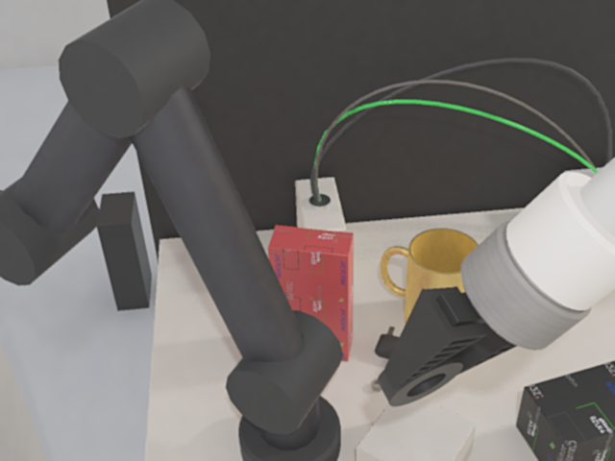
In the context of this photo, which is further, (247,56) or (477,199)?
(477,199)

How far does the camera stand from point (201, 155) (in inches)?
24.93

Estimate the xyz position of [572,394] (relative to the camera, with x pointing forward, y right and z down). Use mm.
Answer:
(794, 263, 163)

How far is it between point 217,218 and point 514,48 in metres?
0.514

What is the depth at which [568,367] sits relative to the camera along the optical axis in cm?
90.5

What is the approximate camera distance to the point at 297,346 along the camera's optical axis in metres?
0.726

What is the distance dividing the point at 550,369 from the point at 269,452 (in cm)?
33.9

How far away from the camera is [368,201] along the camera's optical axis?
1.110m

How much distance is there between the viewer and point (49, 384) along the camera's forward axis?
209.2cm

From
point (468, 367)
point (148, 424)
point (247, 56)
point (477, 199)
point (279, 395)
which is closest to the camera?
point (468, 367)

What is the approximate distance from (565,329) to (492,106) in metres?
0.592

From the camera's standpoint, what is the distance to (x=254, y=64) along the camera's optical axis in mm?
964

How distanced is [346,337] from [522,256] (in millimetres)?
443

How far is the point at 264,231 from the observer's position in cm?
111.3

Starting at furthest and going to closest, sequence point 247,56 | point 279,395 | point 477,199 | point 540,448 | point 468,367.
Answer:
point 477,199 → point 247,56 → point 540,448 → point 279,395 → point 468,367

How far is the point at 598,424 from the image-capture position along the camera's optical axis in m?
0.765

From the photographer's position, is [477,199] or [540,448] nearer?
[540,448]

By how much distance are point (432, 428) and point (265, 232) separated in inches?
16.48

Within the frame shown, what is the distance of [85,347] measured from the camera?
2193 millimetres

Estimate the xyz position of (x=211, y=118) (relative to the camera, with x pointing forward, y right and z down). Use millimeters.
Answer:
(1004, -120, -141)

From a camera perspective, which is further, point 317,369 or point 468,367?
point 317,369

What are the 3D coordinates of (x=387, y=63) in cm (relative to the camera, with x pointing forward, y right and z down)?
(98.1, 9.9, -20.5)

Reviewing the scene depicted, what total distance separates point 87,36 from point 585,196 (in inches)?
14.13
